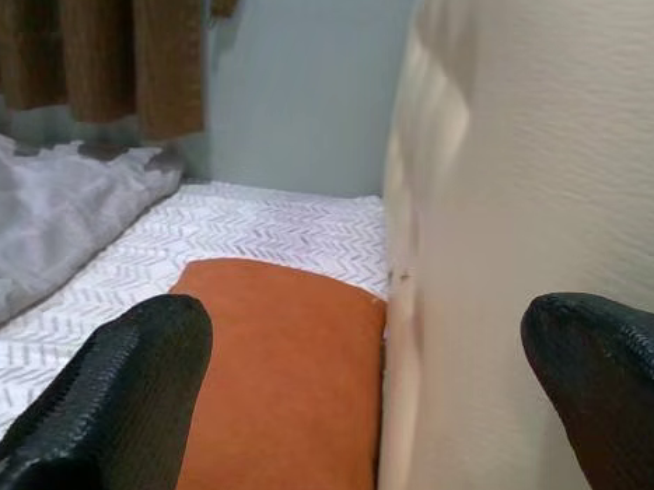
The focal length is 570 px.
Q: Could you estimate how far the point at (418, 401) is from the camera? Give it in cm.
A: The depth is 30.8 centimeters.
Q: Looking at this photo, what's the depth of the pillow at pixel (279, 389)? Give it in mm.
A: The pillow at pixel (279, 389) sits about 403 millimeters away.
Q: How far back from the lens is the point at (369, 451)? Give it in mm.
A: Close to 391 millimeters.
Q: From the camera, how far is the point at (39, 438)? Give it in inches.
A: 2.3 inches or so.
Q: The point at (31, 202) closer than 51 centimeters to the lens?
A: No
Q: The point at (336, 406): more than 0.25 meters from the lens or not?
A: Yes
